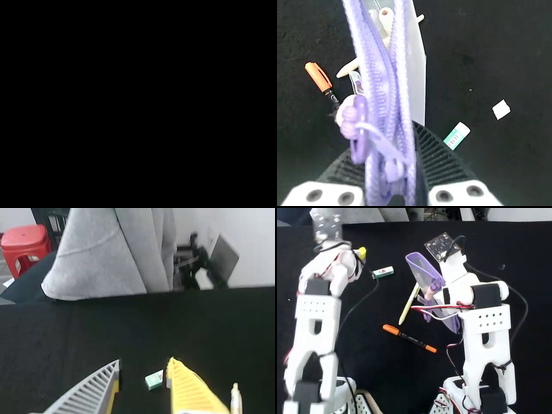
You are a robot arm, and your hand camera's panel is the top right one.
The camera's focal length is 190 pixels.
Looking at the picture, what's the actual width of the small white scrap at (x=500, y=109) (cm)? Approx. 2.4 centimetres
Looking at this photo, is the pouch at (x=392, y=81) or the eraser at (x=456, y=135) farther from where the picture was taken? The eraser
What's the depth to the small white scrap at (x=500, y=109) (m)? Approx. 0.297 metres
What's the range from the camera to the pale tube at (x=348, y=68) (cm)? Approx. 26.5 centimetres
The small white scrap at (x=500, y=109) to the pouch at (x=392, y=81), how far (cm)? Approx. 24.5 centimetres
